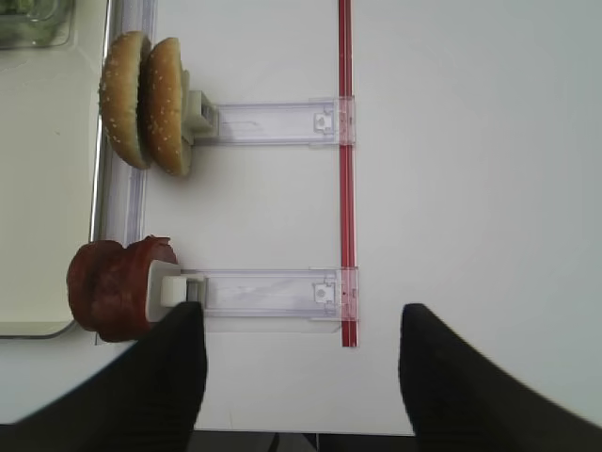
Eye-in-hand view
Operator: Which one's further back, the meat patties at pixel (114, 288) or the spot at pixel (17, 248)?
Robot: the spot at pixel (17, 248)
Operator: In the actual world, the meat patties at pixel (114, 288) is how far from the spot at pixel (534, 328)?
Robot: 28 centimeters
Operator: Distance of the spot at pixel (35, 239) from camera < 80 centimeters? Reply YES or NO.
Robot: YES
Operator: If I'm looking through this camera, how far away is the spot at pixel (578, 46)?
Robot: 36 centimeters
